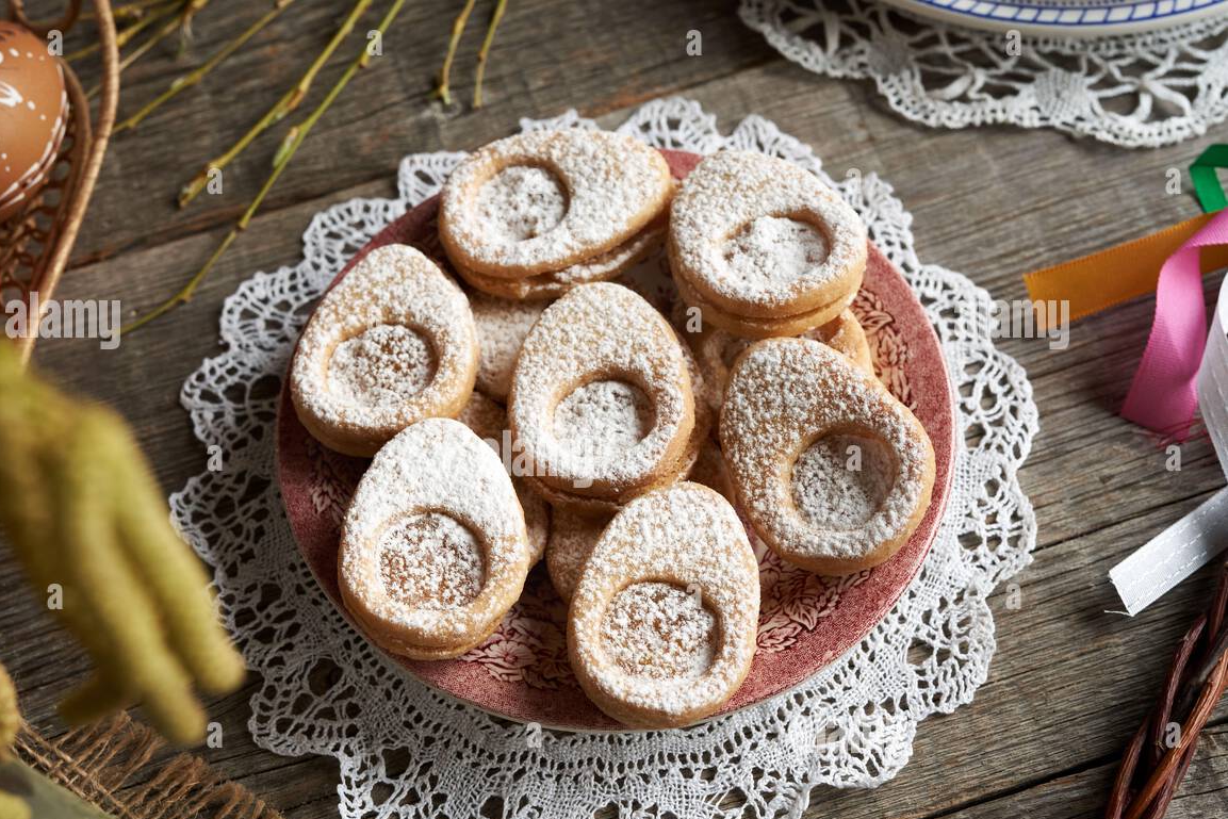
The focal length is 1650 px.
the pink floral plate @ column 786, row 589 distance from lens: 50.5 cm.
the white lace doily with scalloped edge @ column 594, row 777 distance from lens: 51.9 cm.
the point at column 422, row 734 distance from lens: 52.7 cm.
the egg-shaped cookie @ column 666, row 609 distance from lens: 48.9 cm.
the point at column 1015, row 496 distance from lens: 55.2 cm.
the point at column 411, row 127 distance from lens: 63.3 cm.
